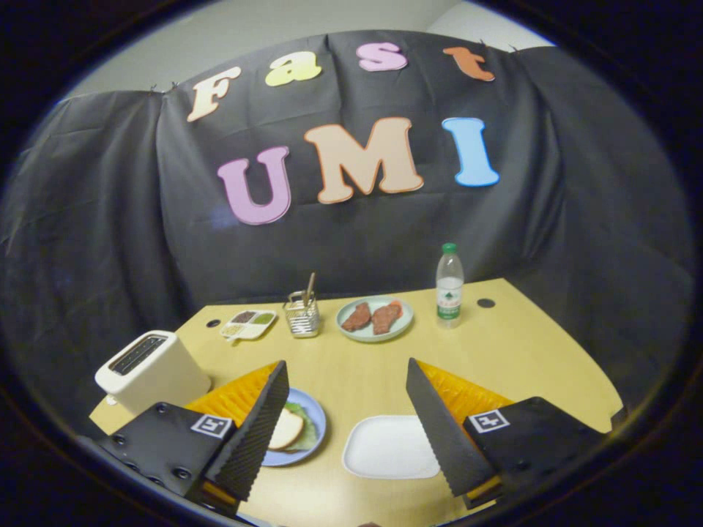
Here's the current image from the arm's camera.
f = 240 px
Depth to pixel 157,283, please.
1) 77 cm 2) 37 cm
1
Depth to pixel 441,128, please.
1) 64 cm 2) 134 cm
1
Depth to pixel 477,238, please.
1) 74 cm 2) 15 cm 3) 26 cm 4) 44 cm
1
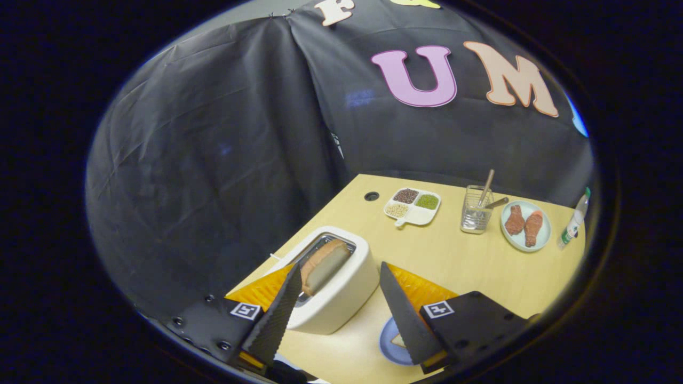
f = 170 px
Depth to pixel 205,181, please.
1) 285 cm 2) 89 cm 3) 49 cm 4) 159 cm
3
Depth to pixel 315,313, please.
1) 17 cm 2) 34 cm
1
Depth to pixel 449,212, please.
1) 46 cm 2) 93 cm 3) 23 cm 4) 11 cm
1
